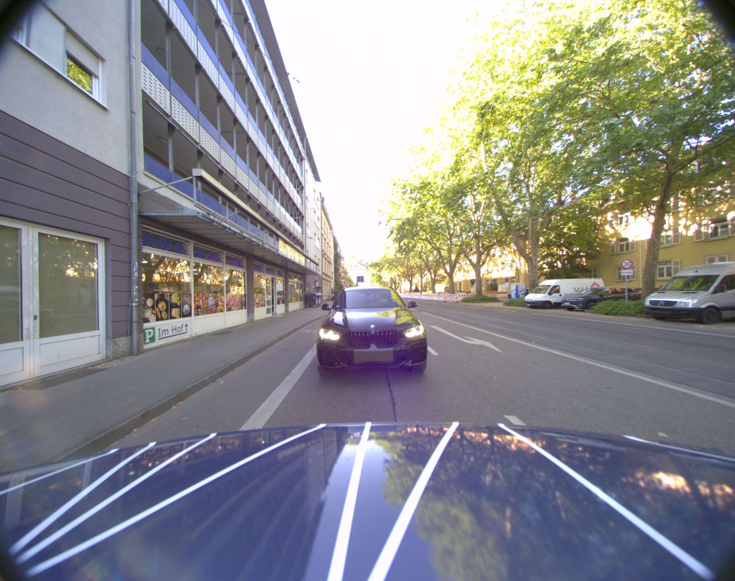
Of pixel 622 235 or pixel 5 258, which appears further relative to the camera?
pixel 622 235

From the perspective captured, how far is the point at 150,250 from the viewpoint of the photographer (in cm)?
748

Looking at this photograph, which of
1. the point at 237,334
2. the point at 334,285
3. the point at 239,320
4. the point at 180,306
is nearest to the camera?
the point at 180,306

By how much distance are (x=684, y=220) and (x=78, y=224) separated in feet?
121

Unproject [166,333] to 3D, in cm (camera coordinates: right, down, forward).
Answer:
(-539, 107, 685)

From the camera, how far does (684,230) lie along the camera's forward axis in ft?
72.4

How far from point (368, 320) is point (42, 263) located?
547cm

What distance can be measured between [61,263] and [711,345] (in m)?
15.0

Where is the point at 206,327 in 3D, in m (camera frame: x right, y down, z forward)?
(-5.47, 1.14, 8.71)

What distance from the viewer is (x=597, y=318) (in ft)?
48.5

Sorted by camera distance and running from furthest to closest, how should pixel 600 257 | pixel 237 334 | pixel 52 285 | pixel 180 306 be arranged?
pixel 600 257 > pixel 237 334 > pixel 180 306 > pixel 52 285

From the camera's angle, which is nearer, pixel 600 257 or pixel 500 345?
pixel 500 345

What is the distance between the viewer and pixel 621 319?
45.5 ft

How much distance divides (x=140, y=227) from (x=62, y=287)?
6.63 feet

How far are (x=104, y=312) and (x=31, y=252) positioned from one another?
147cm

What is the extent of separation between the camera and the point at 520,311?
1975 cm

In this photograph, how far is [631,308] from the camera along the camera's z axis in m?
14.0

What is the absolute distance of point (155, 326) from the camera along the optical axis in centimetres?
645

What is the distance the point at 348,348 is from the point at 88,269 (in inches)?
207

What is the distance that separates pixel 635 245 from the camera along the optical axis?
25.9 m

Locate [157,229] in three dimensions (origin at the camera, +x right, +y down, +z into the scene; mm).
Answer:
(-5290, -1593, 6458)

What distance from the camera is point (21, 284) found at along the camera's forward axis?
3.91 m

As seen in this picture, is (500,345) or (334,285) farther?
(334,285)
